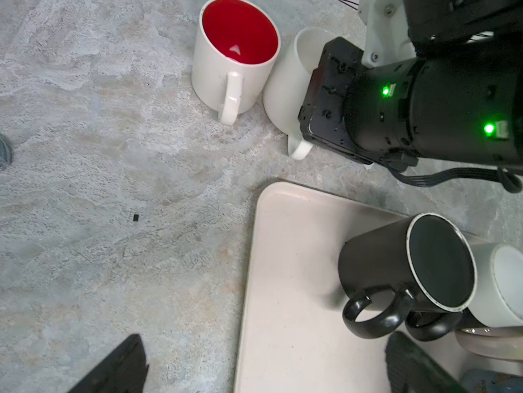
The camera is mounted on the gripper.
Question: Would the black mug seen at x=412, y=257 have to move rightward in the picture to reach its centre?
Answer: no

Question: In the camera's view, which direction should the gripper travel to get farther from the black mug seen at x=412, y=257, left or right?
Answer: left

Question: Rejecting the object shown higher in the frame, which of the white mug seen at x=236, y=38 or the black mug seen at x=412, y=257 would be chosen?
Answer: the black mug

